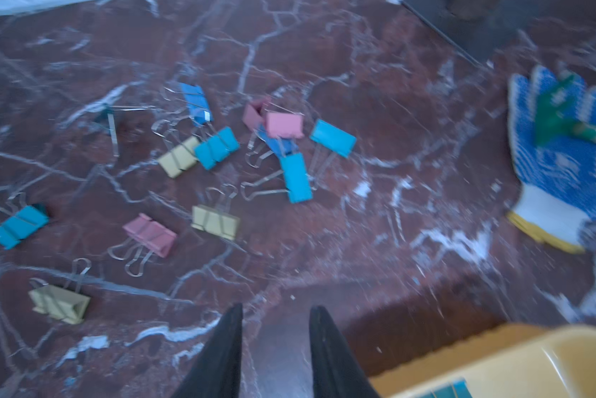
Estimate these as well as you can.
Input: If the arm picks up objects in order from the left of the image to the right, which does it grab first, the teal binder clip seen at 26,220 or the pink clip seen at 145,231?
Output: the teal binder clip
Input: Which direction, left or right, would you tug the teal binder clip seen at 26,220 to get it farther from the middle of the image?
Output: left
